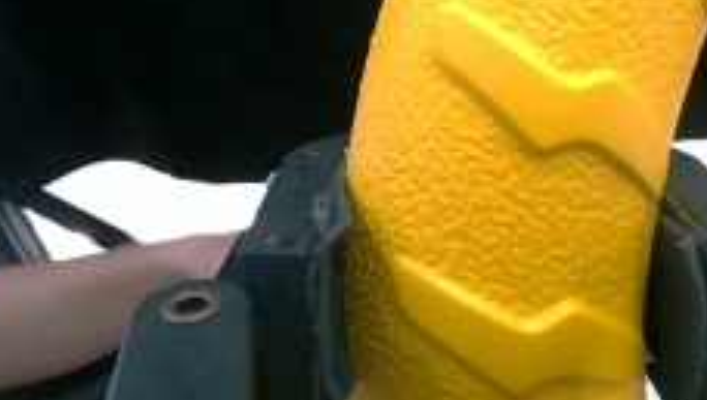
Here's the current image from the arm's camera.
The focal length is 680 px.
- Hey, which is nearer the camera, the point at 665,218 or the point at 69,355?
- The point at 665,218.
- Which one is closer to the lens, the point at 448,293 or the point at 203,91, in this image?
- The point at 448,293.
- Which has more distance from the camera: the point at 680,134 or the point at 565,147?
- The point at 680,134.
